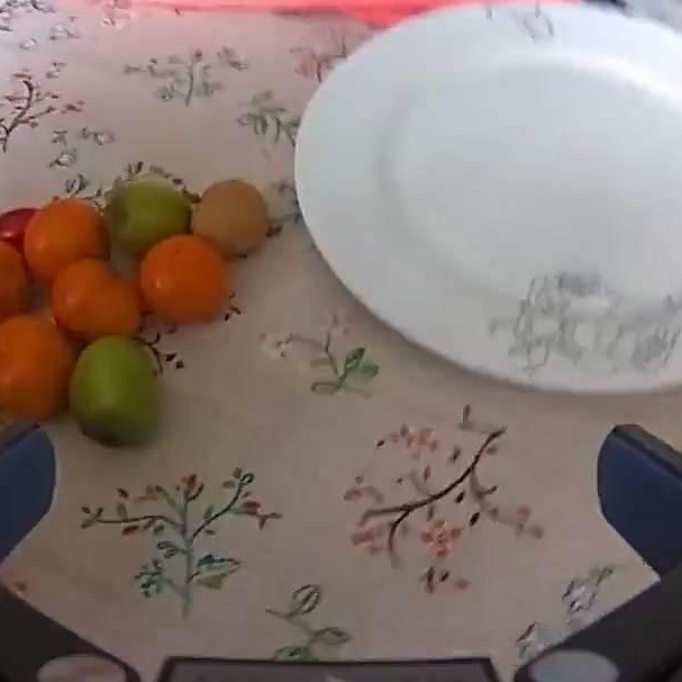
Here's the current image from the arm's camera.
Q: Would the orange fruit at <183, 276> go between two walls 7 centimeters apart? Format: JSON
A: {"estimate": true}
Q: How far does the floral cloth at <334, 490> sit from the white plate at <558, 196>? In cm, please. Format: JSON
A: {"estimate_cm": 14.1}
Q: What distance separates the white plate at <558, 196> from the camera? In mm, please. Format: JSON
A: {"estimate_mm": 306}
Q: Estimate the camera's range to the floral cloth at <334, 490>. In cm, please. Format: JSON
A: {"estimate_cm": 23.7}
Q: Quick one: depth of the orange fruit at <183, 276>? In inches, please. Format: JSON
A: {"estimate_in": 10.6}
